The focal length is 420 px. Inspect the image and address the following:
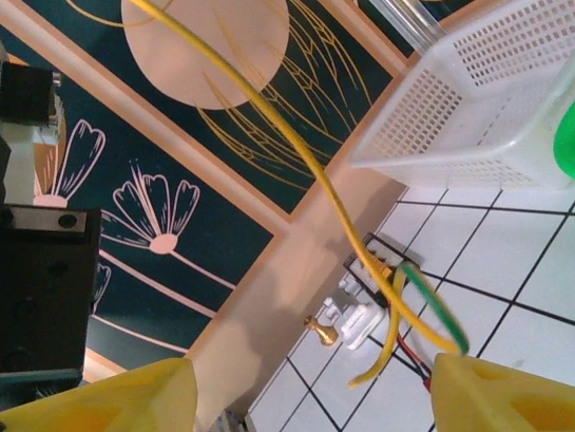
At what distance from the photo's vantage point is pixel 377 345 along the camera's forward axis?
48.0 centimetres

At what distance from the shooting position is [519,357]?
32.6 cm

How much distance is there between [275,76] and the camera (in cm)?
68.3

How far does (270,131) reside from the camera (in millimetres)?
687

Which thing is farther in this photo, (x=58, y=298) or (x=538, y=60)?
(x=538, y=60)

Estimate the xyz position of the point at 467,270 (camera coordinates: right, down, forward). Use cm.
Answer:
(19.3, 5.9, 43.7)

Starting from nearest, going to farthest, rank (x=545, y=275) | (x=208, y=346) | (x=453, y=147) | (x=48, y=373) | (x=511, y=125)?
1. (x=48, y=373)
2. (x=545, y=275)
3. (x=511, y=125)
4. (x=453, y=147)
5. (x=208, y=346)

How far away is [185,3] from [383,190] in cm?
43.7

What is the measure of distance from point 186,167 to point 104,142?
0.121 m

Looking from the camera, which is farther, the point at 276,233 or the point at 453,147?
the point at 276,233

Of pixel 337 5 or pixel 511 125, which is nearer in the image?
pixel 511 125

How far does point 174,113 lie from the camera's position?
2.118 ft

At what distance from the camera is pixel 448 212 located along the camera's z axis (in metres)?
0.533

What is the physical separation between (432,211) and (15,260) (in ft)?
1.705

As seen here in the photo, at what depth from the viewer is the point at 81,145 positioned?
2.013ft

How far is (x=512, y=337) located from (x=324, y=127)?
1.525 ft

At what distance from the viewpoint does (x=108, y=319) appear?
63.8cm

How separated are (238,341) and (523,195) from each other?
0.481 meters

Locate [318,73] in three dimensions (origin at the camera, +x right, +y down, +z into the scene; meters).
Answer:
(0.052, -0.239, 0.701)

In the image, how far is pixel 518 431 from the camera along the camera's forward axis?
5.8 cm

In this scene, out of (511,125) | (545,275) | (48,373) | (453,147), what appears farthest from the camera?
(453,147)

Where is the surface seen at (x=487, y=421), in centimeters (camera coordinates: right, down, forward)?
(3.2, 3.3, 6.4)
